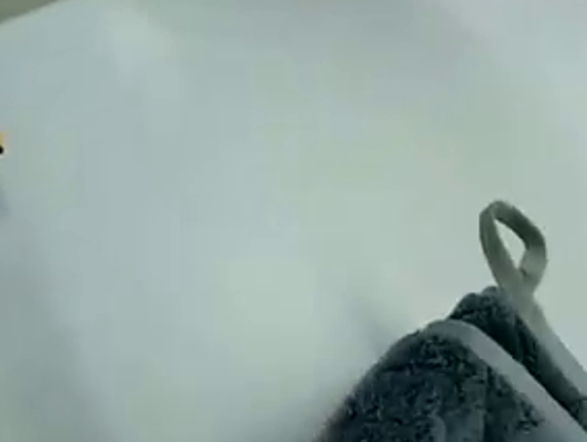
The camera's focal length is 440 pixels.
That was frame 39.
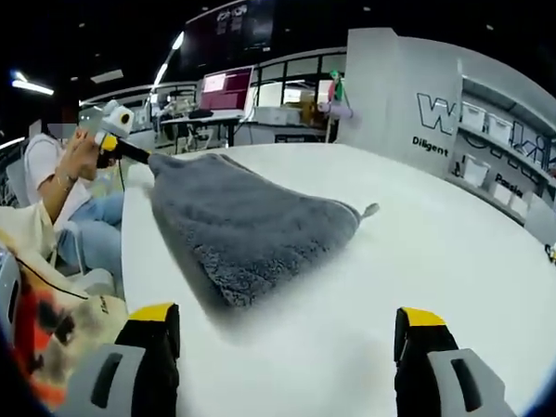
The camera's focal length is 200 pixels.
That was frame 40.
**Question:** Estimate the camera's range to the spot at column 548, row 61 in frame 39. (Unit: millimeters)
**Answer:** 387 millimeters

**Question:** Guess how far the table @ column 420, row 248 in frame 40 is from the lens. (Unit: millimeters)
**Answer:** 221 millimeters

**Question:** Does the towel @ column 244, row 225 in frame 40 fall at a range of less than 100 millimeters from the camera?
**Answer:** no

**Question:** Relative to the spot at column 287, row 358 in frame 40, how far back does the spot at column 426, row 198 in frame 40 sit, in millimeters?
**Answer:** 326 millimeters

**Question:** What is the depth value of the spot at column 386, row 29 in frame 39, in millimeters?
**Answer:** 343 millimeters

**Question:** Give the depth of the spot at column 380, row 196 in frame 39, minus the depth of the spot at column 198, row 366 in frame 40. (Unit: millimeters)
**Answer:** 148 millimeters

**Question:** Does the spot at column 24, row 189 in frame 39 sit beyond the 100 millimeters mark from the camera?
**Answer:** yes

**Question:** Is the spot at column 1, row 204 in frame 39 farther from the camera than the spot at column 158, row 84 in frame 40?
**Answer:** no

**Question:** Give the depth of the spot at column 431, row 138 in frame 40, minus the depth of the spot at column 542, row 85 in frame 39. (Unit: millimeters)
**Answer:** 1484 millimeters

